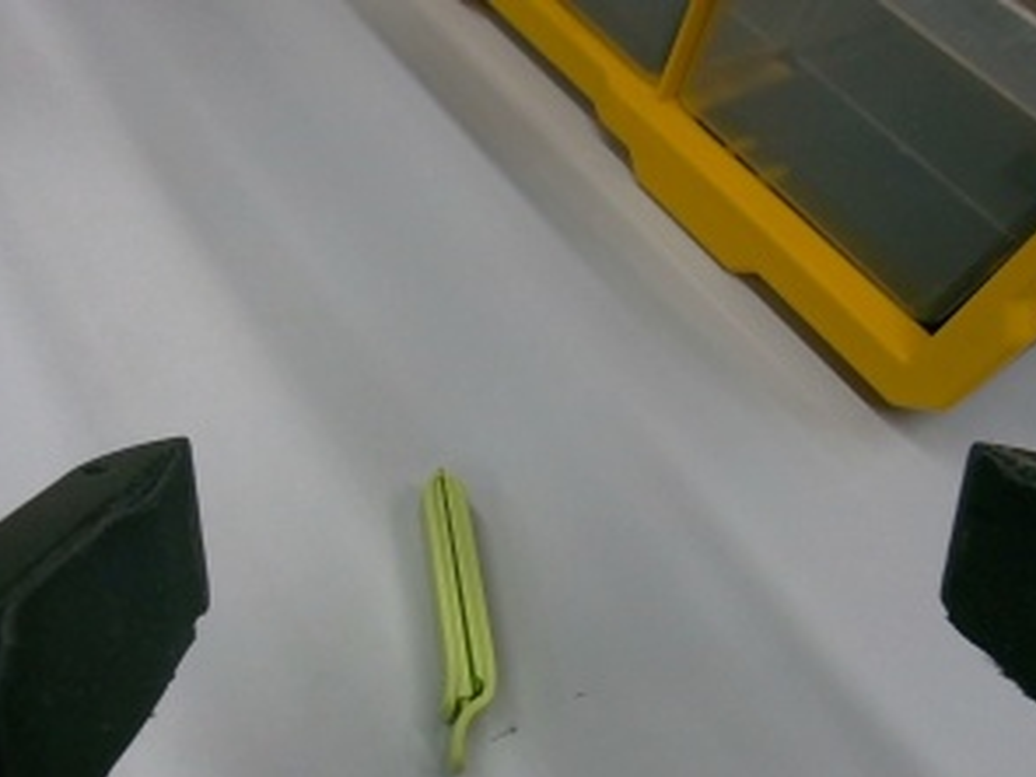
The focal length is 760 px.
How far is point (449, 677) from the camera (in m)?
0.158
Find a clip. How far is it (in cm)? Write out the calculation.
Pixel: (460, 607)
Edge pixels: (448, 473), (472, 720)
Size in pixels = sqrt((472 - 448)**2 + (720 - 473)**2) = 248 px
Physical size ~ 5.7 cm
Depth = focal length * physical size / size in pixels = 760 * 5.7 / 248 = 17.5 cm
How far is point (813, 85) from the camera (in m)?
0.220
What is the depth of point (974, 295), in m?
0.192
